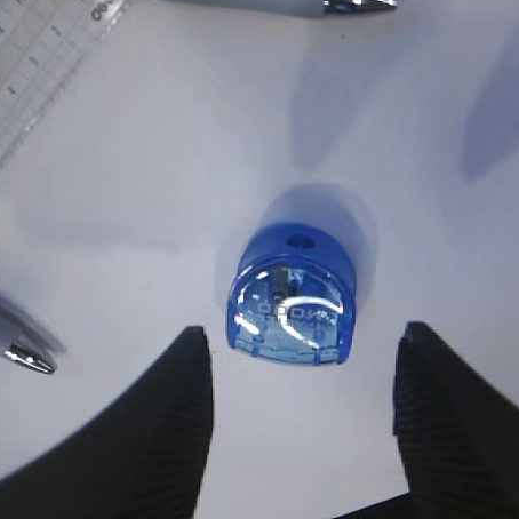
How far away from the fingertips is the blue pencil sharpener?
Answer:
approximately 3.1cm
